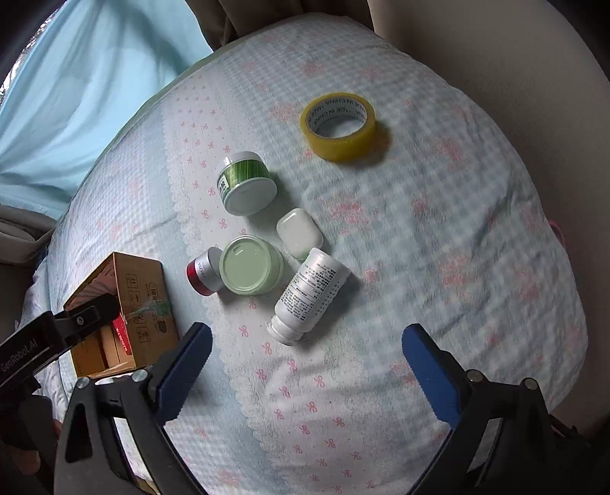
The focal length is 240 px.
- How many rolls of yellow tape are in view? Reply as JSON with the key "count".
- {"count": 1}
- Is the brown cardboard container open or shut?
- Open
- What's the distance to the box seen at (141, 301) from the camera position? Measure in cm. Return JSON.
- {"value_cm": 26.9}
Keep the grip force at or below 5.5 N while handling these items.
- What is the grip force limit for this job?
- 5.5 N
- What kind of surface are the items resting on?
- They are resting on a pale, patterned cloth with checks and pink prints.
